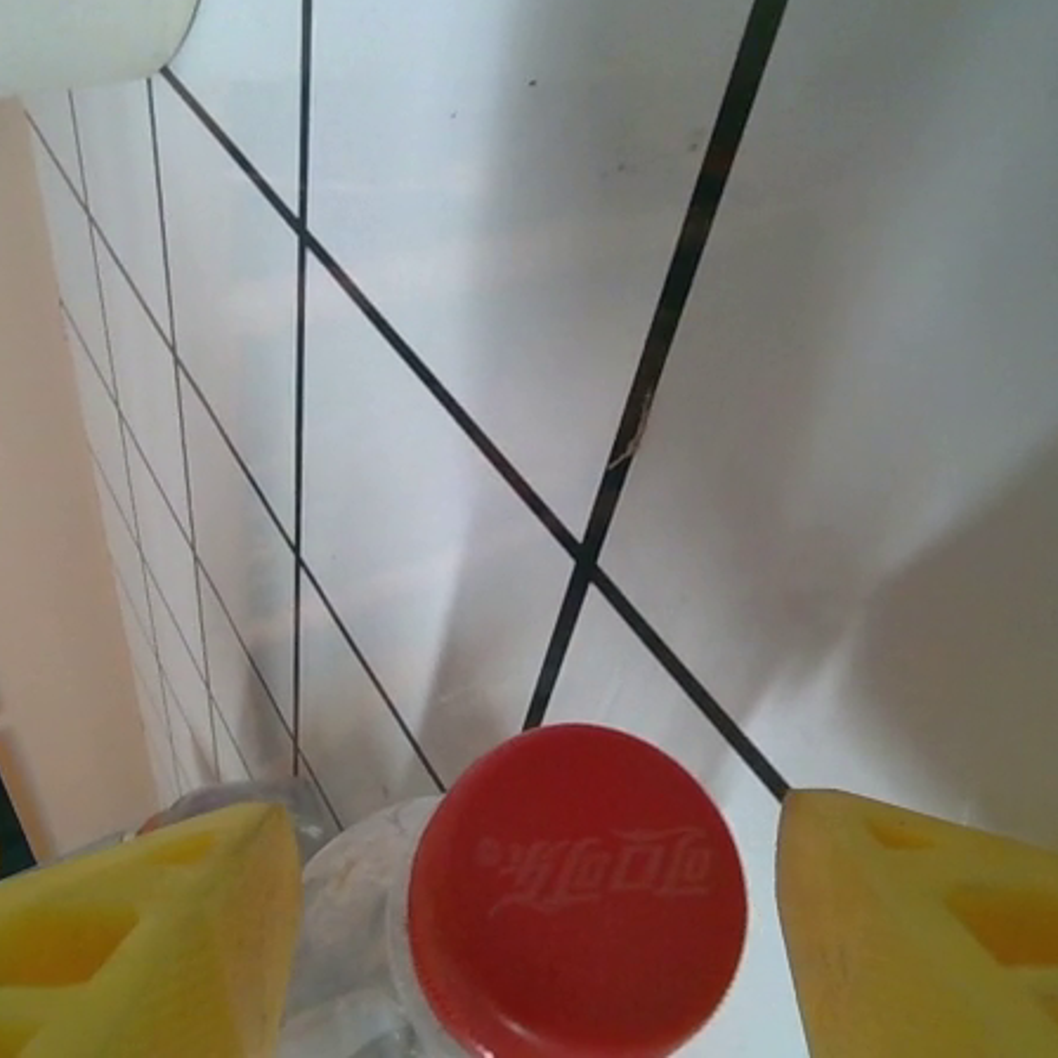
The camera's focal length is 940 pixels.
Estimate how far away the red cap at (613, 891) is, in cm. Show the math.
Physical span ≈ 2.8 cm
Endpoints: (409, 891), (745, 891)
Span in pixels = 745 - 409 = 336 px
Depth = focal length × physical span / span in pixels = 940 × 2.8 / 336 = 7.8 cm
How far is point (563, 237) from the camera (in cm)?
12.1
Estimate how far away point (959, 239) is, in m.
0.077
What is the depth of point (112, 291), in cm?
37.3
